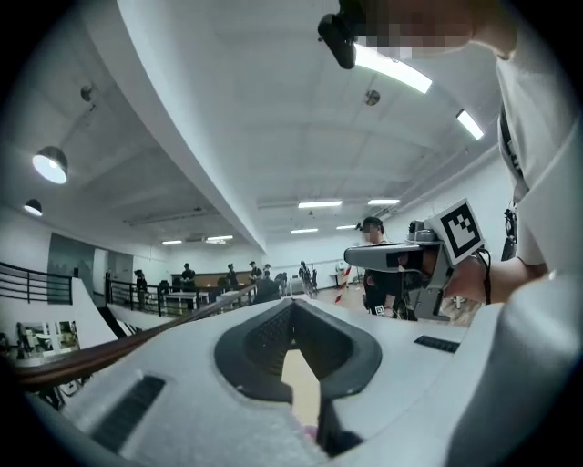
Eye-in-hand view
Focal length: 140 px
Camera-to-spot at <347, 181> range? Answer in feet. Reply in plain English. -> Seen from the camera, the spot at <347, 181> lies at a depth of 13.2 ft.
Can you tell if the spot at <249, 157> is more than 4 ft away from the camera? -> yes
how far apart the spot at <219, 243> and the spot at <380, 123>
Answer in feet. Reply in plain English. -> Between the spot at <219, 243> and the spot at <380, 123>, the distance is 21.8 ft.
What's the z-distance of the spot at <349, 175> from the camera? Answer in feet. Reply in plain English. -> The spot at <349, 175> lies at roughly 12.4 ft from the camera.
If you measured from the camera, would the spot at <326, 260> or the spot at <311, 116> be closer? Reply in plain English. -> In the depth comparison of the spot at <326, 260> and the spot at <311, 116>, the closer one is the spot at <311, 116>.
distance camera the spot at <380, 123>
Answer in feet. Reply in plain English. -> The camera depth at the spot at <380, 123> is 6.9 ft.
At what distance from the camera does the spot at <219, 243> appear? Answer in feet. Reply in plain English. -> The spot at <219, 243> lies at roughly 18.1 ft from the camera.
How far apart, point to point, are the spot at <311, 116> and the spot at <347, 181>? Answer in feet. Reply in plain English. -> A straight line from the spot at <311, 116> to the spot at <347, 181> would be 8.1 ft long.
